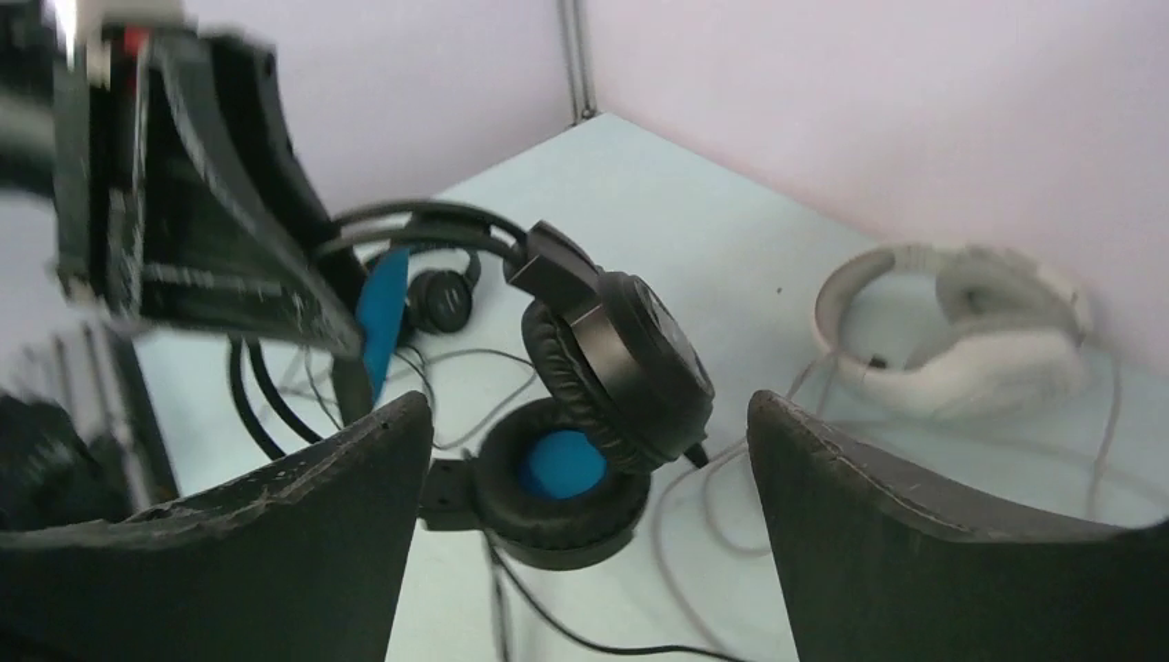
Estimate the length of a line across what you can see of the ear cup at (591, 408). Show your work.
Physical span ≈ 8.7 cm
Edges: (525, 309), (634, 472)
Apparent span = sqrt((634 - 525)^2 + (472 - 309)^2) = 196 px
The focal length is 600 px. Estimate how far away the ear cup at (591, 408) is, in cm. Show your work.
Distance from the camera = focal length * physical span / apparent span = 600 * 8.7 / 196 = 26.6 cm
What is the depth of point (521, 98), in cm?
90.6
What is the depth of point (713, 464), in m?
0.486
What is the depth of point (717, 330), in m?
0.587
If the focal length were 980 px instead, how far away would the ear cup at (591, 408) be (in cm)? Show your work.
Distance from the camera = focal length * physical span / apparent span = 980 * 8.7 / 196 = 43.5 cm
